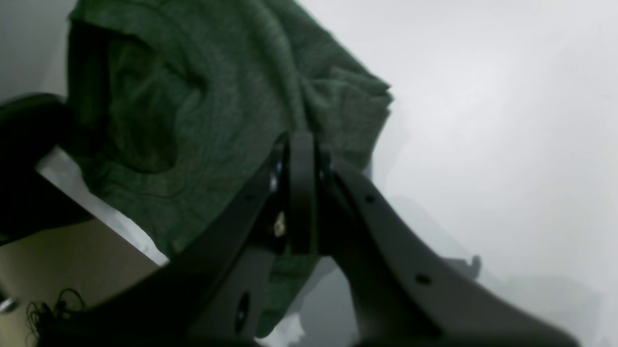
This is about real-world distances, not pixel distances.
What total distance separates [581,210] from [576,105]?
0.191ft

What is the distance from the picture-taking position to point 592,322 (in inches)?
6.35

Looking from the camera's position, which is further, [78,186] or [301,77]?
[78,186]

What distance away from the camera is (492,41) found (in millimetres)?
158

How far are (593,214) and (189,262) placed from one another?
0.207 meters

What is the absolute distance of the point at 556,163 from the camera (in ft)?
0.514

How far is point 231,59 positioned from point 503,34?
16.5 centimetres

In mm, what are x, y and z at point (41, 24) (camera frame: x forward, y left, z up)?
(275, 265, 147)

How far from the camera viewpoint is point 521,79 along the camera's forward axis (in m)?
0.156

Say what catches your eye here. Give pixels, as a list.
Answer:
- t-shirt [210, 95]

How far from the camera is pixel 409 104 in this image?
0.578 feet

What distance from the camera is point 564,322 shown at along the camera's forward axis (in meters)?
0.166

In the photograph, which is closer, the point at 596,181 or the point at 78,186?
the point at 596,181

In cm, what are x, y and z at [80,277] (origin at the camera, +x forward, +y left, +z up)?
(161.4, 133.4, -60.9)

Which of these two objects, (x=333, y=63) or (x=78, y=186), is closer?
(x=333, y=63)

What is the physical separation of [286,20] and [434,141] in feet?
0.403

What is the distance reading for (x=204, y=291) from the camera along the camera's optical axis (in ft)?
0.169

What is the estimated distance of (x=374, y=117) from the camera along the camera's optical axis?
0.174m
